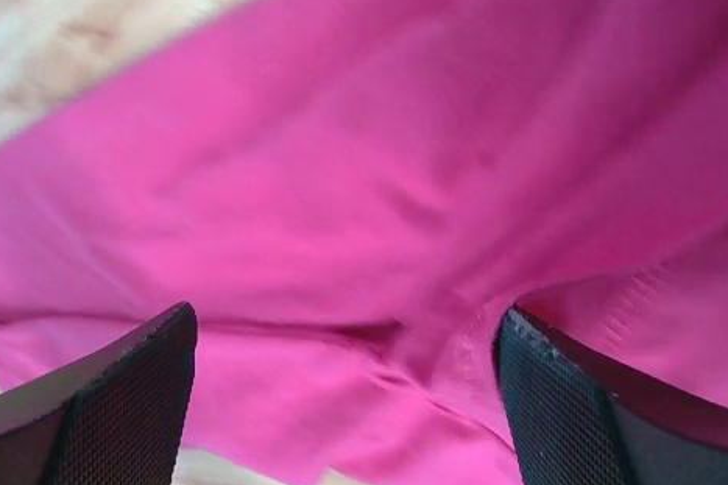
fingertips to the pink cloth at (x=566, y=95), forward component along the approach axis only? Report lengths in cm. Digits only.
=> 3.7
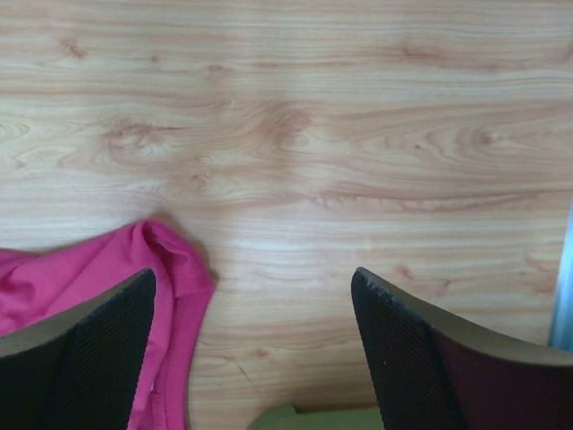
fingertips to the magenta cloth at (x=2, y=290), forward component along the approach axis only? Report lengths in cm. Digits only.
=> 6.2
